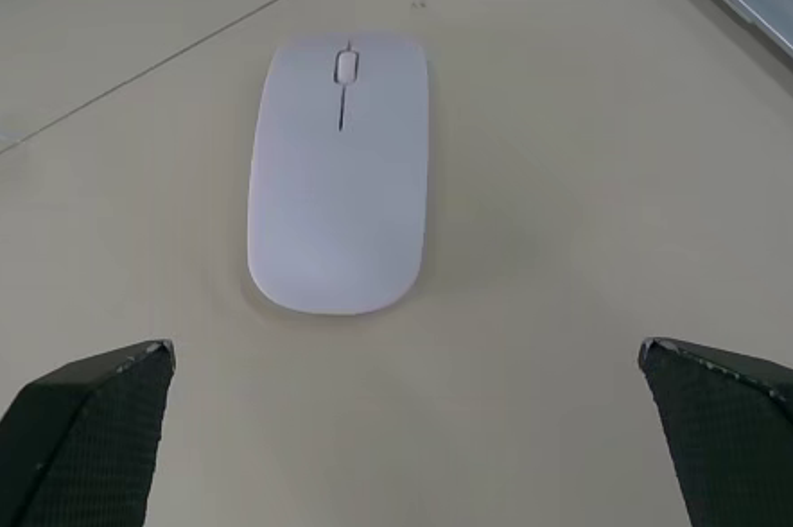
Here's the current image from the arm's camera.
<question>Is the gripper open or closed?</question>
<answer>The gripper is open.</answer>
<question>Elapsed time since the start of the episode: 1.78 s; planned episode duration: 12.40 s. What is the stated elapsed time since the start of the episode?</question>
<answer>The stated elapsed time since the start of the episode is 1.78 s.</answer>
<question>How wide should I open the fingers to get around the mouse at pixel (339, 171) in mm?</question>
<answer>64</answer>
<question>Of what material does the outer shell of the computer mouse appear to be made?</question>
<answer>Smooth, matte plastic</answer>
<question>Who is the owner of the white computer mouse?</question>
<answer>The owner of the mouse cannot be determined from the photo.</answer>
